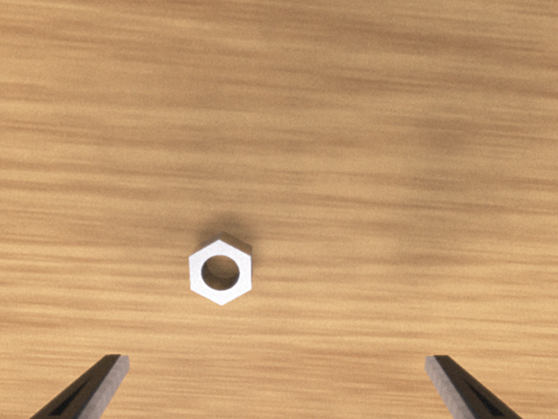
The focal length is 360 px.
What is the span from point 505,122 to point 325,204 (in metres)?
0.063

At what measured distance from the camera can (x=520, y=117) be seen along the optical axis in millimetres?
116

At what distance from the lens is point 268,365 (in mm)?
136

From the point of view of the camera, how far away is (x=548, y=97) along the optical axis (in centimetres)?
11.4

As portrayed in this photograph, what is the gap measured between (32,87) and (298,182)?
0.087m

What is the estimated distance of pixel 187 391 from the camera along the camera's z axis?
13.8cm

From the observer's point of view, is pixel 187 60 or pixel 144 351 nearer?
pixel 187 60

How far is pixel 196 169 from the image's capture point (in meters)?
0.118

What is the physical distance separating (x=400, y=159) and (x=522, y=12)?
0.180 ft

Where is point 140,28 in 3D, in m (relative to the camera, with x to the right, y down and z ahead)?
(-0.041, -0.054, 0.108)

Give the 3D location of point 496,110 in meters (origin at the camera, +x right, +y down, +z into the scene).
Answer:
(0.069, -0.032, 0.115)

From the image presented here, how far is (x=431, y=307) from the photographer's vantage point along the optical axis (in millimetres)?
131

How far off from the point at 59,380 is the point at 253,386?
2.87 inches

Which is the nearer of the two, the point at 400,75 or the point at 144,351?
the point at 400,75

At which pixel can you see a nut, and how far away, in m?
(216,283), 0.122 m

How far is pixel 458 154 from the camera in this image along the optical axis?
4.65 inches

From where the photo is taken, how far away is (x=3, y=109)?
0.113 metres
